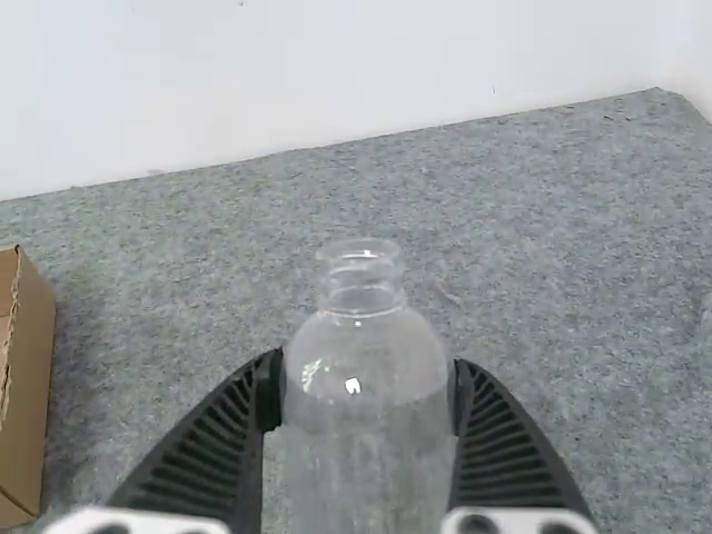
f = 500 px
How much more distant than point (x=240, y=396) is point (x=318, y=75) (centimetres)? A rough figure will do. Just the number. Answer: 32
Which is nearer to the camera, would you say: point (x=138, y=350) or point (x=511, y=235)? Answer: point (x=138, y=350)
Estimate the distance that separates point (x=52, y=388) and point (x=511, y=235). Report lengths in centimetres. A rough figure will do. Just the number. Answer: 32
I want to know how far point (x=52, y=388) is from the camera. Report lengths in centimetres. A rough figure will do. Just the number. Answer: 30
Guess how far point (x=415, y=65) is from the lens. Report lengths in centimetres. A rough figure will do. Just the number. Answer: 44
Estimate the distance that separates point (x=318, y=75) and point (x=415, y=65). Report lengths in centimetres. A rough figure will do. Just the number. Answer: 9
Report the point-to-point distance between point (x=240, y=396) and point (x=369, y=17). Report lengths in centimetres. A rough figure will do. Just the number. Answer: 38
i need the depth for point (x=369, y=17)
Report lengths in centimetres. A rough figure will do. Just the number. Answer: 41
